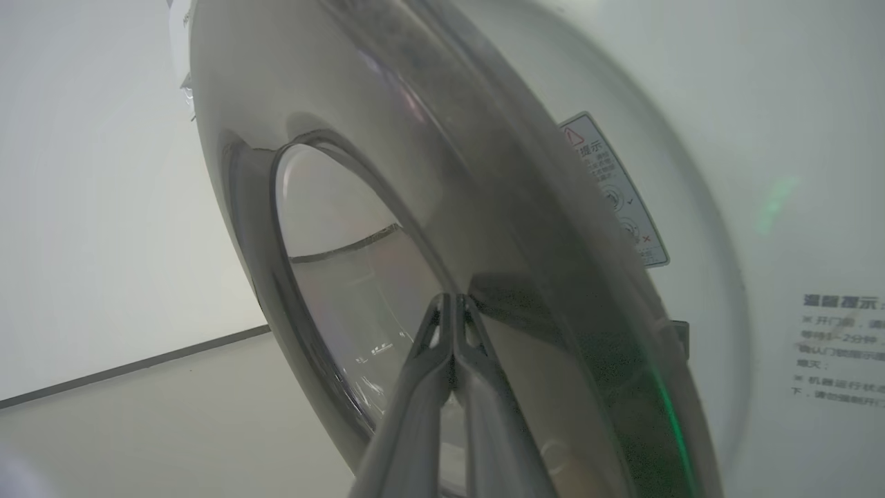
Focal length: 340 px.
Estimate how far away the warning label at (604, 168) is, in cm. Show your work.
Actual size ≈ 8.6 cm
Endpoints: (573, 117), (664, 265)
Size in pixels = √((664 - 573)² + (265 - 117)²) = 174 px
Depth = focal length × actual size / size in pixels = 340 × 8.6 / 174 = 16.8 cm
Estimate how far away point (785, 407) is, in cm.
14.3
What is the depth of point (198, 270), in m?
1.250
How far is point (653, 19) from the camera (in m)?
0.116
